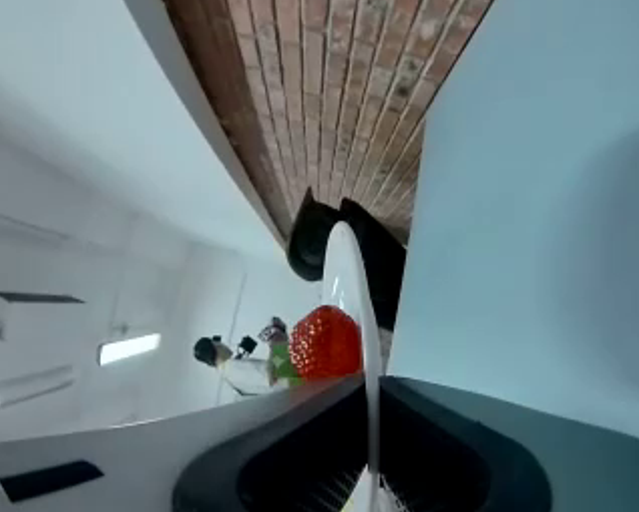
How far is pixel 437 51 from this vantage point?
0.501 meters

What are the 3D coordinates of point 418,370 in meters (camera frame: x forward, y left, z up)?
(0.371, -0.126, -0.152)

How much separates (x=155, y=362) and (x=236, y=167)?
11.950 feet

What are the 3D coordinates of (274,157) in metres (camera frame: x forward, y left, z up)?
(1.253, 0.200, 0.417)

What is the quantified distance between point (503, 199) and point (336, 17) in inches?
20.16

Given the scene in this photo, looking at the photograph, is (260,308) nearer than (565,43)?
No

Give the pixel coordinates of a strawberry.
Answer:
(324, 340)

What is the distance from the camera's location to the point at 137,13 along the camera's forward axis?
50.4 centimetres

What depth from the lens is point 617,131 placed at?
0.135m

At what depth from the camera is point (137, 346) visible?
12.012ft

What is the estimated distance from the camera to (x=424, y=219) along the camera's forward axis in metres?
0.484

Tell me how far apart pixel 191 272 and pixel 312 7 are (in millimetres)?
4052

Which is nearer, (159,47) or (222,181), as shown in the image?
(159,47)

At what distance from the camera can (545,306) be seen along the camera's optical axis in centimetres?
18.7

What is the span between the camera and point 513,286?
0.751 ft

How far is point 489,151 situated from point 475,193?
2.13 inches

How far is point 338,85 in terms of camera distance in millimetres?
709

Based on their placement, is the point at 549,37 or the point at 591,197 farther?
the point at 549,37
